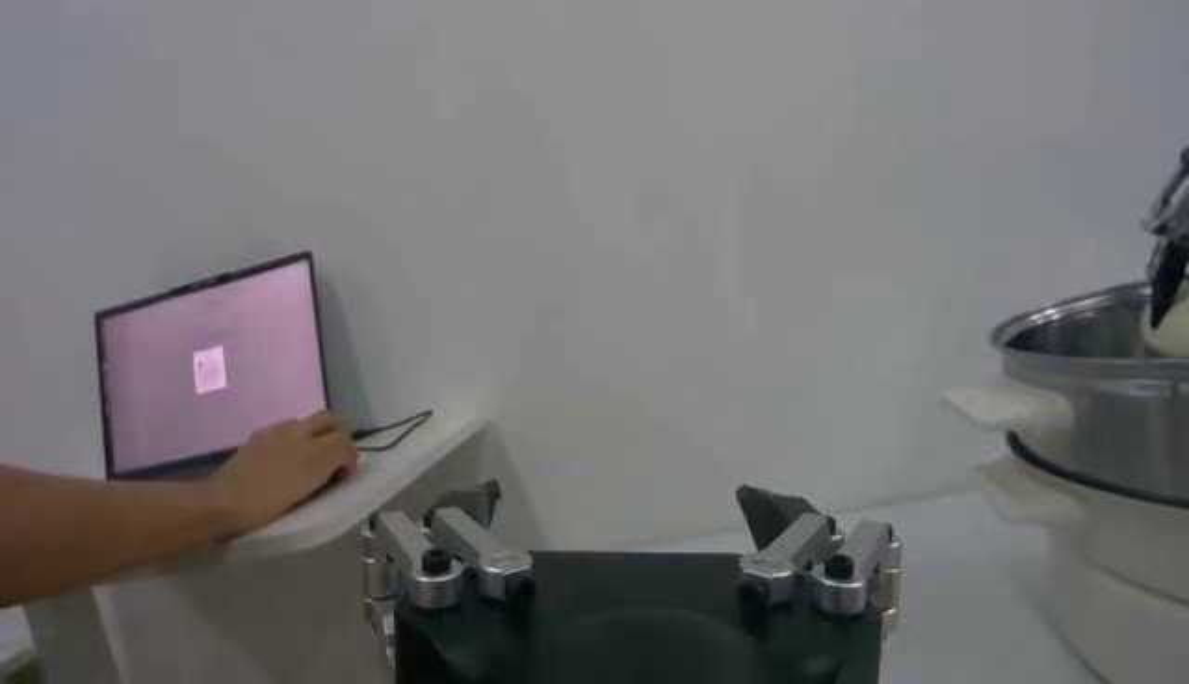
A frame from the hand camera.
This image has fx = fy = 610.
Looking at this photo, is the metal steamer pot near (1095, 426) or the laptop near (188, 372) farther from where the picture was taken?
The laptop.

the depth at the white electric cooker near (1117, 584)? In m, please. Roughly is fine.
0.34 metres.

